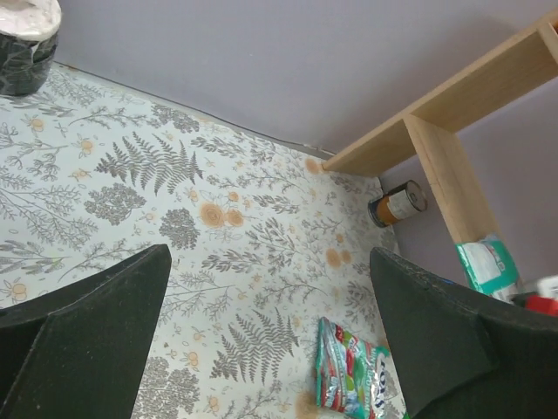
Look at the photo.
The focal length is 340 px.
What is the depth value of pixel (505, 58)? Answer in cm. 50.7 centimeters
pixel (319, 170) further from lens than pixel (503, 24)
Yes or no? Yes
For this image, is the camera closer to pixel (254, 94) or not, when compared with pixel (406, 170)? Yes or no? Yes
Pixel (370, 390) is how far from the camera? Answer in cm. 54.2 centimeters
